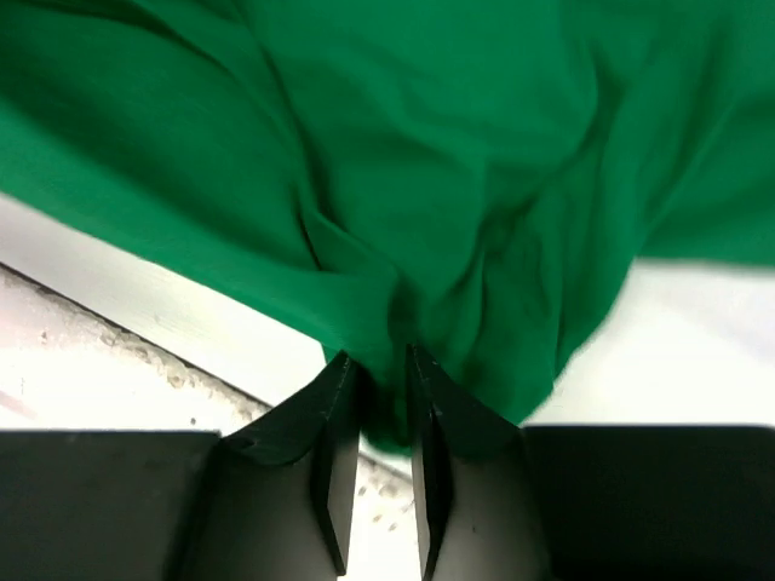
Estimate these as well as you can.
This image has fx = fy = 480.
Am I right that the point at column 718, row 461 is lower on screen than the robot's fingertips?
Yes.

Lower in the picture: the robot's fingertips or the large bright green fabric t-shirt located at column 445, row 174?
The robot's fingertips.

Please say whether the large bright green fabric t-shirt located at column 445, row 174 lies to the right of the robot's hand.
Yes.

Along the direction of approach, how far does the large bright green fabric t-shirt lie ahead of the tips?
0.067 m.

